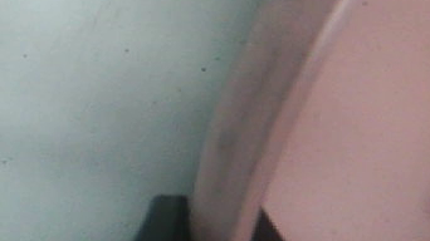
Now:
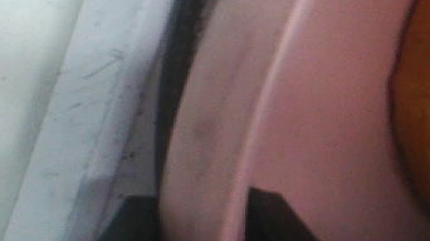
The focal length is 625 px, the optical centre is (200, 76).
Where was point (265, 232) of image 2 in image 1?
on the gripper
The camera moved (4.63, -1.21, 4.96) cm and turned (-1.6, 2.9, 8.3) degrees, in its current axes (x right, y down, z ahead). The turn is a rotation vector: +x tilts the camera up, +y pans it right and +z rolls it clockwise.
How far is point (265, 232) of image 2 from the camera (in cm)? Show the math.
Same point in image 1: it moves with the camera, so can't triangulate
Estimated depth ≈ 9.9 cm
